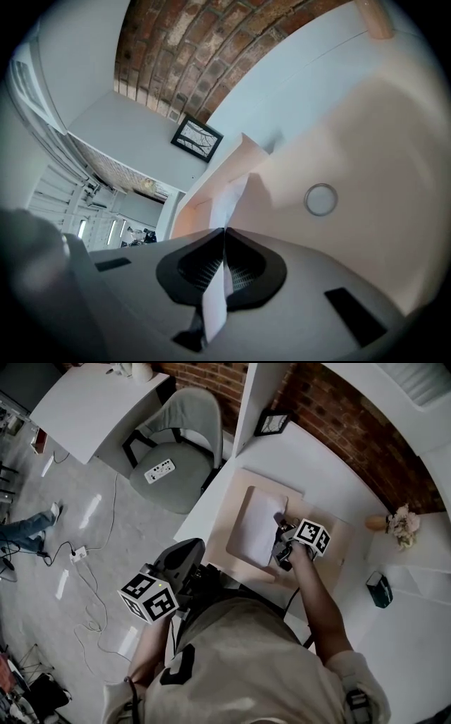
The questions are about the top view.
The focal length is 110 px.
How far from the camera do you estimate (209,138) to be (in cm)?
36.7

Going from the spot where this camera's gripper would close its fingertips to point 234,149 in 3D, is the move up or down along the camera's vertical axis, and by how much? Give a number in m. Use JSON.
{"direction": "up", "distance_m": 0.084}

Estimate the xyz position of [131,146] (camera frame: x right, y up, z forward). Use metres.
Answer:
(-0.279, 0.094, 0.246)

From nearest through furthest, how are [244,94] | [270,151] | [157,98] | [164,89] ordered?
1. [270,151]
2. [244,94]
3. [164,89]
4. [157,98]

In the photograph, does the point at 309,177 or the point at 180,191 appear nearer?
the point at 309,177

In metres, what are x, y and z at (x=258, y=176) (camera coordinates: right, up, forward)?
(0.048, 0.001, 0.147)

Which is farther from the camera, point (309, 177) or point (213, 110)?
point (213, 110)

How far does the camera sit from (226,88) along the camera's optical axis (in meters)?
0.30

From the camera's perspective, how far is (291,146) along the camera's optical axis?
0.394 feet

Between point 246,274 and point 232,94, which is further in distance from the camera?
point 232,94

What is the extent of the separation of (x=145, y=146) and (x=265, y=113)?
13.62 inches

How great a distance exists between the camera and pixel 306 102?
0.396ft

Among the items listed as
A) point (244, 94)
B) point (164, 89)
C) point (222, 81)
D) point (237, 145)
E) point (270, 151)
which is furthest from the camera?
point (164, 89)

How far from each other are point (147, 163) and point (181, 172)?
0.347 feet

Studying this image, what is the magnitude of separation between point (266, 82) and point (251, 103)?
0.07 m

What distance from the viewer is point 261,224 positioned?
0.370 feet

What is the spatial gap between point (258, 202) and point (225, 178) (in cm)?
5.8

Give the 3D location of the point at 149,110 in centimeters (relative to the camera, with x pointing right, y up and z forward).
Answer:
(-28.9, 25.7, 31.2)

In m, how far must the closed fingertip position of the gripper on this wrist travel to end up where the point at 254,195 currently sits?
0.07

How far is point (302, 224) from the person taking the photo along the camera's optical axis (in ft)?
0.25

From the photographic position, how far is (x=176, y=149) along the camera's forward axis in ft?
1.11

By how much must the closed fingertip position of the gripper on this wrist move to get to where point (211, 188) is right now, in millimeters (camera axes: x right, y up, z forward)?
(-15, 37, 62)

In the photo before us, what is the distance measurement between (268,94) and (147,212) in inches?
96.68

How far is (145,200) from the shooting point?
6.066ft

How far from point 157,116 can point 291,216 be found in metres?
0.48

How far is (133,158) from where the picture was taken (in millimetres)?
243

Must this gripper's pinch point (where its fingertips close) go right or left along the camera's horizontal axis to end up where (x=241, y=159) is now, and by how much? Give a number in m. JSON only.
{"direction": "right", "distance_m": 0.027}
